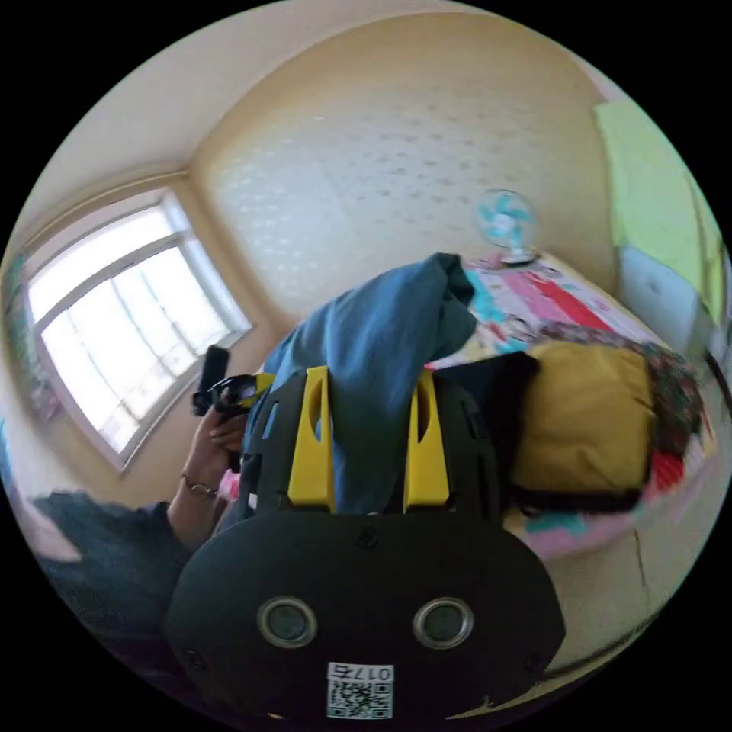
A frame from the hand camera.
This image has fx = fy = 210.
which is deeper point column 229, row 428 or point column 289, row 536 Point column 229, row 428
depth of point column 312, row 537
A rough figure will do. Approx. 0.04 m
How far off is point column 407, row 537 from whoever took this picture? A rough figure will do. Approx. 0.04 m
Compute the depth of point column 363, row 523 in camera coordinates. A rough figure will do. Approx. 0.05 m
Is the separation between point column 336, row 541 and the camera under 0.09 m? Yes
